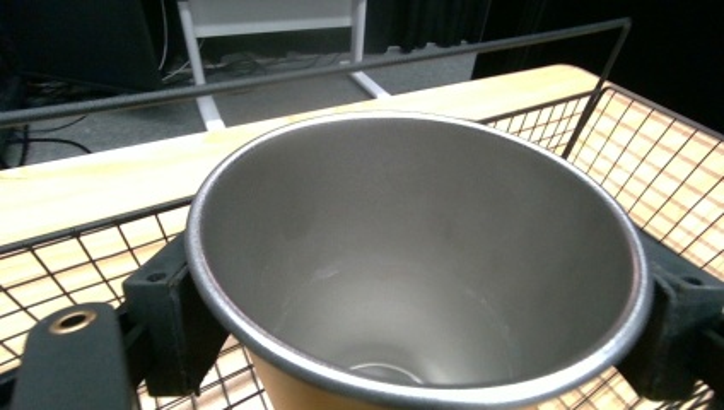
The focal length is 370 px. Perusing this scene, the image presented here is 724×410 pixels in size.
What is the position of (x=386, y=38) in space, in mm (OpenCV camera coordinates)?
(144, -988, 2188)

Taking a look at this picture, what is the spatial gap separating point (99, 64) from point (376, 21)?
139.3 cm

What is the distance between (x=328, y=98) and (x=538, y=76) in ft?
4.243

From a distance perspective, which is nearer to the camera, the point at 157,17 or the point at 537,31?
the point at 537,31

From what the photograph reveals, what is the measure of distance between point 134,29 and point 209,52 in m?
0.654

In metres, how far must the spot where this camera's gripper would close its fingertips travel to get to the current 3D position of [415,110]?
0.274

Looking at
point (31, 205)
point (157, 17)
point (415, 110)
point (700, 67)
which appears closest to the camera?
point (31, 205)

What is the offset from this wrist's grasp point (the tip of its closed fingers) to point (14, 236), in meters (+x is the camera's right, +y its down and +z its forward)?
(-0.212, 0.011, 0.101)

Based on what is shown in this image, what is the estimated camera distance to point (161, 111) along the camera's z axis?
1.470 meters

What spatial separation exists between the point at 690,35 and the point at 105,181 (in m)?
1.217

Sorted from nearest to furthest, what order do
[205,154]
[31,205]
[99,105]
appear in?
[99,105], [31,205], [205,154]

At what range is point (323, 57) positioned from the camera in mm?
1970

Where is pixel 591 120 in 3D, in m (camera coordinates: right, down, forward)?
(0.237, -0.088, 0.381)

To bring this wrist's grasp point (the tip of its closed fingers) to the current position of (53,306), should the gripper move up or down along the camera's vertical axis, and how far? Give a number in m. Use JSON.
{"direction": "down", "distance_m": 0.044}

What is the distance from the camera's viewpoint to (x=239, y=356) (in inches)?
6.87

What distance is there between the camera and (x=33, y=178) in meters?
0.250

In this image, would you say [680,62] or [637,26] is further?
[637,26]

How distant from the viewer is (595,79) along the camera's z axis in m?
0.461

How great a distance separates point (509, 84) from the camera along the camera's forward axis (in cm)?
42.7

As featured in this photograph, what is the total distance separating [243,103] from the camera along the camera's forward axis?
1554 millimetres

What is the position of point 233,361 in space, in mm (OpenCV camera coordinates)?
(-60, 73, 173)

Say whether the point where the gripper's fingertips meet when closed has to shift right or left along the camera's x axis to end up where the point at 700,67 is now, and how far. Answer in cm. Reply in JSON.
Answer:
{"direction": "right", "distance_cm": 79.5}

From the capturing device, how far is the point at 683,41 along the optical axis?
0.898 m

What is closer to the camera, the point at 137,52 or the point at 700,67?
the point at 700,67

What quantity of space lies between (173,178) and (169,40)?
1700 mm

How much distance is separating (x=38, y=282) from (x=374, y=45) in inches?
88.29

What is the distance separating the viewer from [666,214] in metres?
0.281
